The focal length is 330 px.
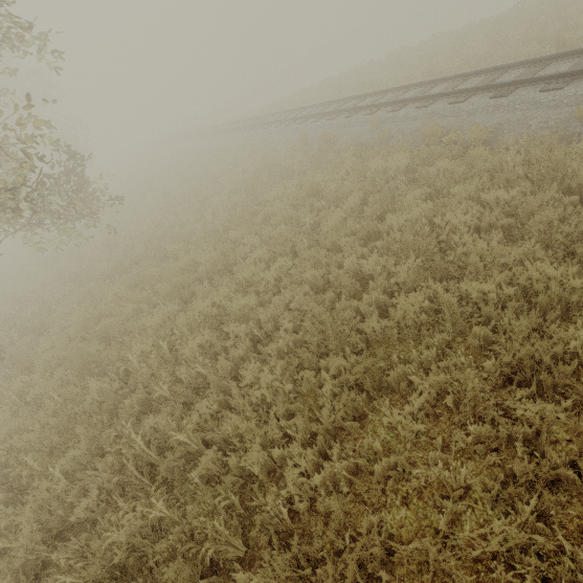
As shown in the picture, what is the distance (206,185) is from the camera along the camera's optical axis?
16.0 meters

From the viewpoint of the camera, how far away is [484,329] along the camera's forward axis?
4085mm

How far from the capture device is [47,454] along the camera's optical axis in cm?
580

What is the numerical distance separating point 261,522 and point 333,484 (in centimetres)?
86

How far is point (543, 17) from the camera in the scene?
14372 millimetres

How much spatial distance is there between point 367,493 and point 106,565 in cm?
309

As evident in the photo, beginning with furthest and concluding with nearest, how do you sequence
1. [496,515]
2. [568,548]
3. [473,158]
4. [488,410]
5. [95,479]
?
1. [473,158]
2. [95,479]
3. [488,410]
4. [496,515]
5. [568,548]

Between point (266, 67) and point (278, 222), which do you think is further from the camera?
point (266, 67)

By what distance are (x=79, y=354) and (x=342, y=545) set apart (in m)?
7.28

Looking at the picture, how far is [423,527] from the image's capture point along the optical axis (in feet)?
10.2

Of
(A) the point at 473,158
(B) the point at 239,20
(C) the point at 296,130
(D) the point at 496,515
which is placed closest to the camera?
(D) the point at 496,515

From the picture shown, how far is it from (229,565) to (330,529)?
1.18 meters

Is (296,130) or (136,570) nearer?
(136,570)

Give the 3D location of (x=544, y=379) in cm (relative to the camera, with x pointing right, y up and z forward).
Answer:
(258, -89, 333)

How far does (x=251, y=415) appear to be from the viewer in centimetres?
471

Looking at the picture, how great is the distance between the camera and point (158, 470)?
4478 mm

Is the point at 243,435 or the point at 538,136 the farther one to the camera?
the point at 538,136

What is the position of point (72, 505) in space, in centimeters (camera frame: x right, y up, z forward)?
(-310, -303, 484)

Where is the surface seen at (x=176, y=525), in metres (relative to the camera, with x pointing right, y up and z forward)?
(-1.32, -2.71, 3.90)

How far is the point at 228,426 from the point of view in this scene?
4.56 meters

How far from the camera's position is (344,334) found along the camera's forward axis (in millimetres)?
4794

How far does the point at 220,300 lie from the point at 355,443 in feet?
14.9

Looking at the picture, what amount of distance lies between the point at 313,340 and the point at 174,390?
8.99 feet
